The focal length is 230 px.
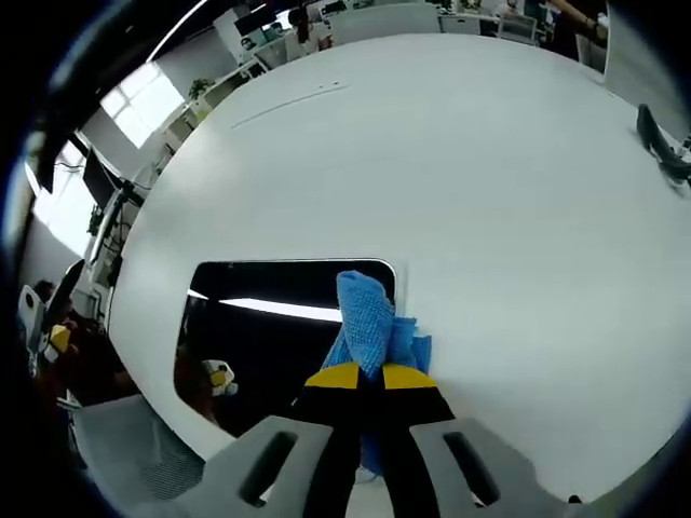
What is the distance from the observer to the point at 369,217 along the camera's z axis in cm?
18.1

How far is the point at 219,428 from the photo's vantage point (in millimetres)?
131

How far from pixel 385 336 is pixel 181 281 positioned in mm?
269

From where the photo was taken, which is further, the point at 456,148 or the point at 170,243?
the point at 170,243

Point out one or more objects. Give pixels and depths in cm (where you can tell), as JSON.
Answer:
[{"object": "blue cleaning cloth", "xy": [367, 319], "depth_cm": 10.7}, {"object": "dark rectangular mirror", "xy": [275, 324]}]

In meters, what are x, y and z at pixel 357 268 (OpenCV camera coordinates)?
(-0.001, 0.004, 0.158)

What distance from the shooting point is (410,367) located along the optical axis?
0.104m

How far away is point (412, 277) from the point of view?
149 mm

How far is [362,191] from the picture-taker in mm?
196

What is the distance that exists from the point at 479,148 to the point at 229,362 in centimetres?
30.5

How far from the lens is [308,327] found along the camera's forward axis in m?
0.150

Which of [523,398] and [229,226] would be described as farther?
[229,226]

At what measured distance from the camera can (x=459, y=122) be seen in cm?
20.8

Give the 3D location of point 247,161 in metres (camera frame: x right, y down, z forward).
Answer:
(-0.170, -0.155, 0.293)

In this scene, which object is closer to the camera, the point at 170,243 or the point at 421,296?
the point at 421,296

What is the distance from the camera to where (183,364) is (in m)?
0.169

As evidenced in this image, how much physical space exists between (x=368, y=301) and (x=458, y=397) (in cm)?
8.3

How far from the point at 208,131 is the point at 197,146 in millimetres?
77
